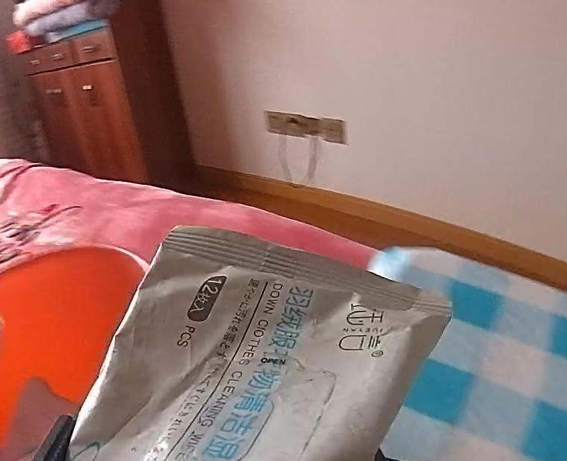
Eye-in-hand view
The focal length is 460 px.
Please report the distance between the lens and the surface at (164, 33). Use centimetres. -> 186.4 centimetres
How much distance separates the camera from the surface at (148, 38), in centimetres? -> 180.4 centimetres
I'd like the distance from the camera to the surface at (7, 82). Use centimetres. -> 224.2 centimetres
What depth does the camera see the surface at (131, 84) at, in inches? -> 70.9 inches
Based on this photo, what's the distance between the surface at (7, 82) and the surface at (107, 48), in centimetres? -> 104.1 centimetres
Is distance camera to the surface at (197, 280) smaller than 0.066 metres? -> no
